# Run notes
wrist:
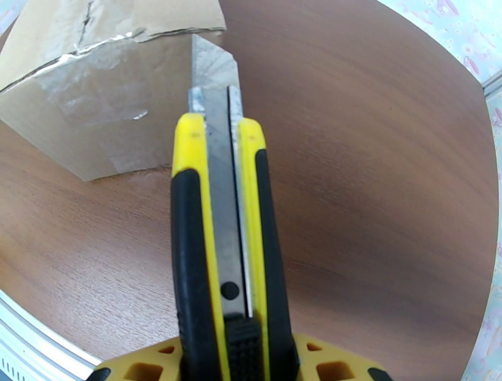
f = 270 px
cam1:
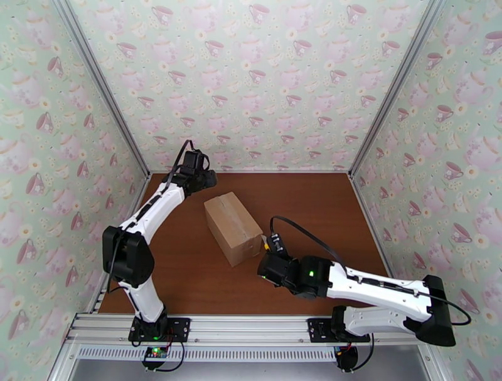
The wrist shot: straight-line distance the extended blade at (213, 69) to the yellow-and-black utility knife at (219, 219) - 55 mm.
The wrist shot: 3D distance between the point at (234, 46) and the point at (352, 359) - 318 mm.
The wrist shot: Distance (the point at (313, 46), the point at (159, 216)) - 281 mm.
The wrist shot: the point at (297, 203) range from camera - 246 mm.
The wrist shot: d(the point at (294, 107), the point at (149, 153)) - 158 mm.
